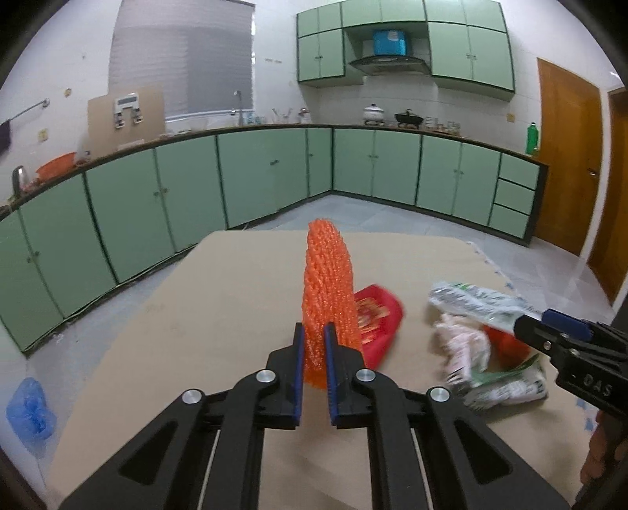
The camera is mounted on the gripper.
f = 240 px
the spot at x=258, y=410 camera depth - 6.4 cm
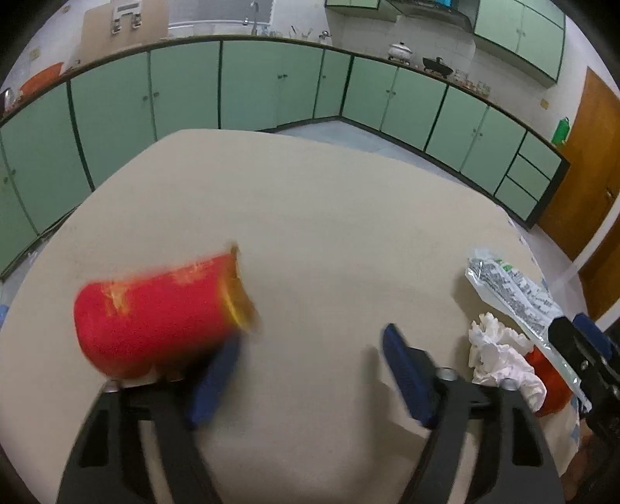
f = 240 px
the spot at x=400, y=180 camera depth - 25.6 cm
